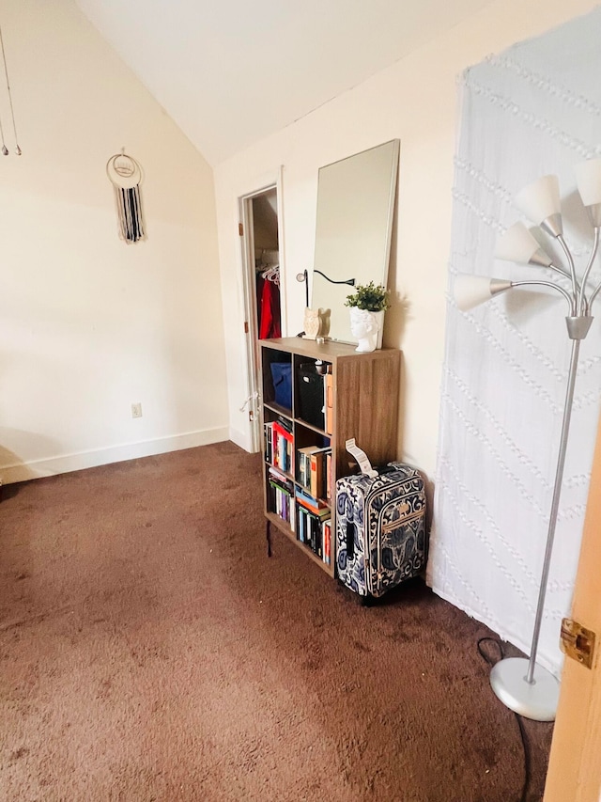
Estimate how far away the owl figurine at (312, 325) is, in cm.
243.8
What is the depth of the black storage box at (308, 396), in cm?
217.6
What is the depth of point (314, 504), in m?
2.221
